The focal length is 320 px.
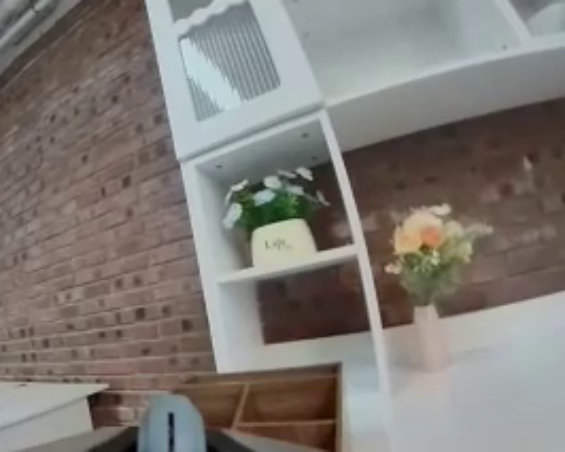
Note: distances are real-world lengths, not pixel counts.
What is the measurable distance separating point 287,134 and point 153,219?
1.918 ft

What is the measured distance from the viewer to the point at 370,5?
2.487 ft

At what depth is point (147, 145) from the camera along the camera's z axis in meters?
1.031

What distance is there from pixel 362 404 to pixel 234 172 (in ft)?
1.699

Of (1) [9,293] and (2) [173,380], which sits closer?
(2) [173,380]

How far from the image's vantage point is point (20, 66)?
1.312m

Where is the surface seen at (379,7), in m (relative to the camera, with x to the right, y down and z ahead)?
(0.270, -0.547, 0.770)

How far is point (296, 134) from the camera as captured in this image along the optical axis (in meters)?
0.623

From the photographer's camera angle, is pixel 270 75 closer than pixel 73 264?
Yes

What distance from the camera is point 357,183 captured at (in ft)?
2.847

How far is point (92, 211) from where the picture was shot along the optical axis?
1.047 meters

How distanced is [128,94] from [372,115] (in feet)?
2.968

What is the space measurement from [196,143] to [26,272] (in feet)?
3.634

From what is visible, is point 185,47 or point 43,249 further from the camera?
point 43,249

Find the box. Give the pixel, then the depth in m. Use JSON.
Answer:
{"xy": [285, 387], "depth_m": 0.312}

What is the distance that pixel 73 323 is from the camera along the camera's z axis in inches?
39.22

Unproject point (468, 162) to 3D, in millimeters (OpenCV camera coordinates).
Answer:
(476, -165, 818)

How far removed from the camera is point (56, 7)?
1224 mm
